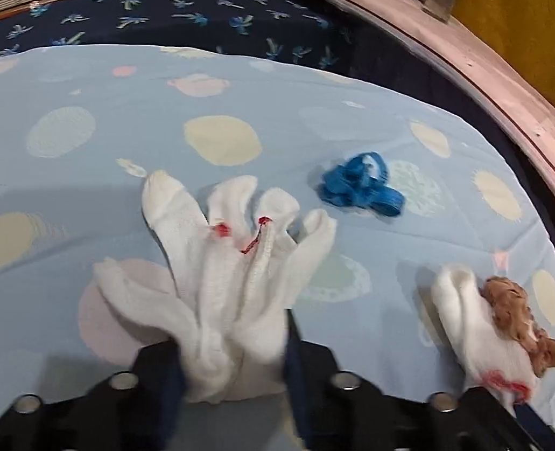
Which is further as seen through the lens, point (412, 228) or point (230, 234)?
point (412, 228)

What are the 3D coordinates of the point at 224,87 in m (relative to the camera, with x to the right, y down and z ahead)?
(-0.037, -0.103, 0.229)

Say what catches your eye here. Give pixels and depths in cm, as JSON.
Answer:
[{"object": "white glove", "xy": [226, 270], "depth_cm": 12.0}]

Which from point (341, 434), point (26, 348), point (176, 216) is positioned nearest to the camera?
point (341, 434)

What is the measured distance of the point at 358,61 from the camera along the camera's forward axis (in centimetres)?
66.9

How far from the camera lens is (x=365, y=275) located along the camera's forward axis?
164 millimetres

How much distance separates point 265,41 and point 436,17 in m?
0.71

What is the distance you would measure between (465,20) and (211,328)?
4.237ft

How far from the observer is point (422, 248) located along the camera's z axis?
18.8 cm

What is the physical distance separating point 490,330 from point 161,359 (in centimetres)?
15.1

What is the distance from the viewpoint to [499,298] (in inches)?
5.78

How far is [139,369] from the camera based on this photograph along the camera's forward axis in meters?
0.08

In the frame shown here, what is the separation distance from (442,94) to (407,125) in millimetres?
346

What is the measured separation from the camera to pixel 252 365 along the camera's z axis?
0.331 ft

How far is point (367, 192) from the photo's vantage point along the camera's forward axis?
180 millimetres

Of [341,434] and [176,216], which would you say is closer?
[341,434]

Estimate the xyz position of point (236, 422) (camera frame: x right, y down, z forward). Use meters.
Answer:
(-0.013, 0.073, 0.106)

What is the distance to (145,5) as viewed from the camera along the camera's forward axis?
1.316 ft
